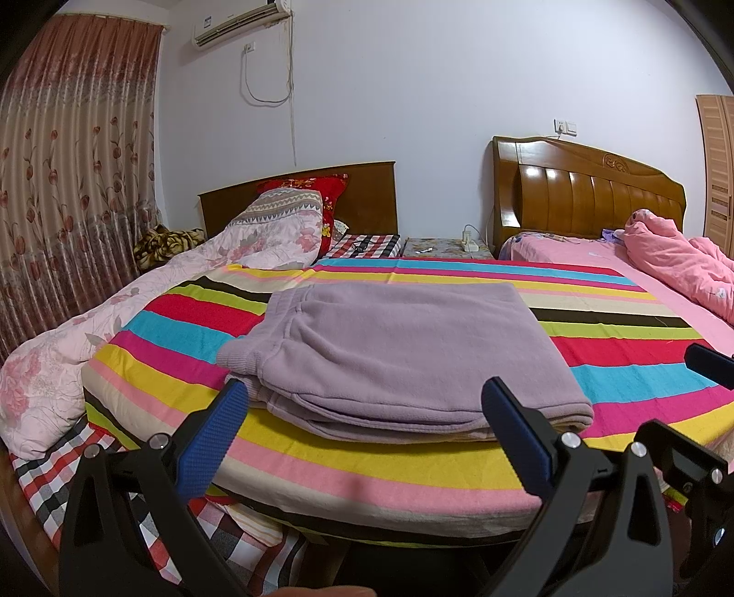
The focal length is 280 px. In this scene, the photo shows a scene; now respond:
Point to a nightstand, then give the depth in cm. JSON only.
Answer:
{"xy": [441, 246], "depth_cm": 149.6}

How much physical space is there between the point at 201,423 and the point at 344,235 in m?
1.651

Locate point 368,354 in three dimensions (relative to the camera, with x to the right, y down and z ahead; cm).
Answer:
(0.2, 4.1, 22.1)

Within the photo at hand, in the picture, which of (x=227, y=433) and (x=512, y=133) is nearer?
(x=227, y=433)

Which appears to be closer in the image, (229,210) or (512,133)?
(512,133)

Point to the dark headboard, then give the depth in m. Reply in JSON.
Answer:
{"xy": [367, 193], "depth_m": 1.602}

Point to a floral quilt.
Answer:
[92, 340]

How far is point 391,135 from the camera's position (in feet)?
4.780

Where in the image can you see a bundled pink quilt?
(675, 257)

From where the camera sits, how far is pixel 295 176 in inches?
63.94

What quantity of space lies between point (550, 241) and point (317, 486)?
1.443m

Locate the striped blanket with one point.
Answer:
(620, 377)

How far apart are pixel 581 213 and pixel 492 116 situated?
2.533ft

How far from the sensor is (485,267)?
0.565 metres

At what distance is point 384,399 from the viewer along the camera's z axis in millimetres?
178

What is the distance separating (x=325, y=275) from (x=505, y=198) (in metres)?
1.317

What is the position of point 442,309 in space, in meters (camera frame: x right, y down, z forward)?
(0.080, 0.007, 0.285)

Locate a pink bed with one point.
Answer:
[652, 276]

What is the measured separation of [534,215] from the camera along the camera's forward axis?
132.2 cm

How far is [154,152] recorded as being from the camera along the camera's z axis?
5.292 feet

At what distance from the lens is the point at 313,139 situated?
153.9 centimetres

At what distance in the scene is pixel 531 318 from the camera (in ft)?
0.852

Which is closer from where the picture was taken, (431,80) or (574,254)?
(574,254)
